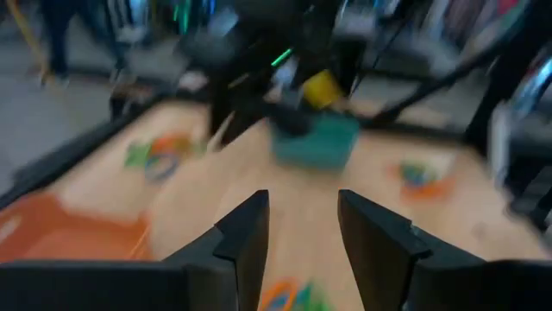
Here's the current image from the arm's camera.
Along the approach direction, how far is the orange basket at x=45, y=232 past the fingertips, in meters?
0.179 m forward.
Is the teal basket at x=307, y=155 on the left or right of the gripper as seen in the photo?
Confirmed: right.
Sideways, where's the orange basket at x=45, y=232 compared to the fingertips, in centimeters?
Maybe 28.6 cm left.
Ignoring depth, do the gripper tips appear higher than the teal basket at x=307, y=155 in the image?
No.
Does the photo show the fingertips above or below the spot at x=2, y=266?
In the photo, the fingertips are above the spot at x=2, y=266.
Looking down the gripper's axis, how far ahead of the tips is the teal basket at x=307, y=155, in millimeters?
Roughly 358 mm.
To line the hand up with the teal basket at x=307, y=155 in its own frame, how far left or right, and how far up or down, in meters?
The gripper should go 0.039 m right and 0.104 m down.
